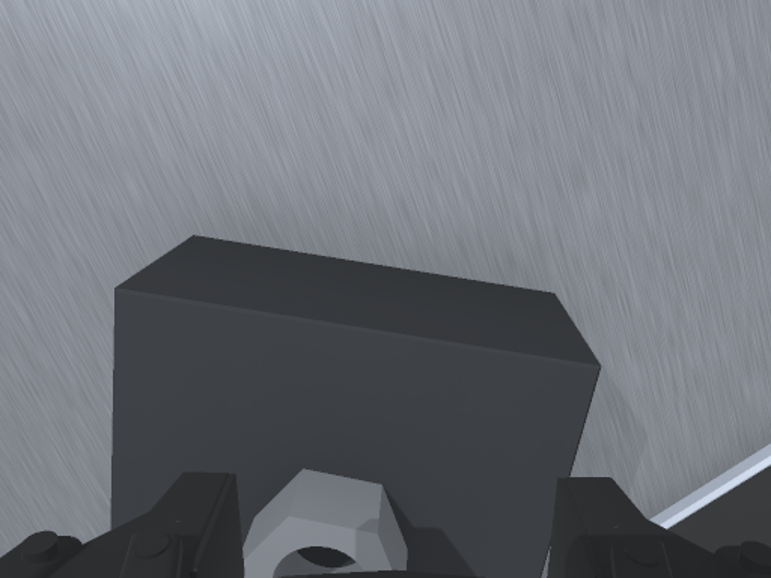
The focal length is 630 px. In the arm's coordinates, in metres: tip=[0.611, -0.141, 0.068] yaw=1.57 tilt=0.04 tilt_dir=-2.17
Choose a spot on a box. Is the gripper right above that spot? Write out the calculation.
Box: pixel (353, 395)
Where the gripper would land: (403, 374)
Gap right in the image: about -0.013 m
Gap up in the image: about -0.006 m
Image right, in the arm's axes = (cos(yaw), sin(yaw)) = (cos(1.57), sin(1.57)) = (0.001, 1.000)
Image up, in the arm's axes = (-sin(yaw), cos(yaw)) = (-1.000, 0.001)
Move = gap right * image right + gap up * image up = -0.013 * (0.001, 1.000) + (-0.006) * (-1.000, 0.001) = (0.006, -0.013) m
Goal = tip + move = (0.611, -0.141) + (0.006, -0.013) = (0.617, -0.154) m
Length of the move = sqrt(0.006^2 + (-0.013)^2) = 0.014 m
Lined up (within 0.02 m)? 0.014 < 0.02, so yes
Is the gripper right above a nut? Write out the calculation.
Nut: pixel (324, 521)
Where the gripper would land: (403, 374)
Gap right in the image: about -0.019 m
Gap up in the image: about -0.031 m
Image right, in the arm's axes = (cos(yaw), sin(yaw)) = (cos(1.57), sin(1.57)) = (0.001, 1.000)
Image up, in the arm's axes = (-sin(yaw), cos(yaw)) = (-1.000, 0.001)
Move = gap right * image right + gap up * image up = -0.019 * (0.001, 1.000) + (-0.031) * (-1.000, 0.001) = (0.031, -0.019) m
Goal = tip + move = (0.611, -0.141) + (0.031, -0.019) = (0.642, -0.160) m
Length of the move = sqrt(0.031^2 + (-0.019)^2) = 0.036 m
Lined up (within 0.02 m)? 0.036 >= 0.02, so no
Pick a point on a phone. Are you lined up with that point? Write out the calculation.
Phone: pixel (726, 508)
Where the gripper would land: (403, 374)
Gap right in the image: about 0.118 m
Gap up in the image: about -0.075 m
Image right, in the arm's axes = (cos(yaw), sin(yaw)) = (cos(1.57), sin(1.57)) = (0.001, 1.000)
Image up, in the arm's axes = (-sin(yaw), cos(yaw)) = (-1.000, 0.001)
Move = gap right * image right + gap up * image up = 0.118 * (0.001, 1.000) + (-0.075) * (-1.000, 0.001) = (0.075, 0.118) m
Goal = tip + move = (0.611, -0.141) + (0.075, 0.118) = (0.686, -0.023) m
Length of the move = sqrt(0.075^2 + 0.118^2) = 0.140 m
Lined up (within 0.02 m)? 0.140 >= 0.02, so no
